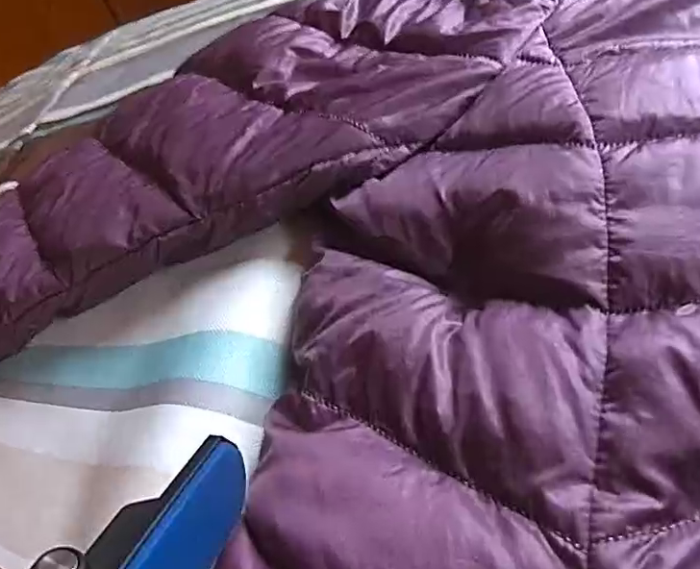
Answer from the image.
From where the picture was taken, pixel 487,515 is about 10 centimetres away.
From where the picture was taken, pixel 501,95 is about 18 centimetres away.
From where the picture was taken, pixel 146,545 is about 8 centimetres away.
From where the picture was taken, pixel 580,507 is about 10 centimetres away.
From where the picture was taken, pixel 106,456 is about 17 centimetres away.
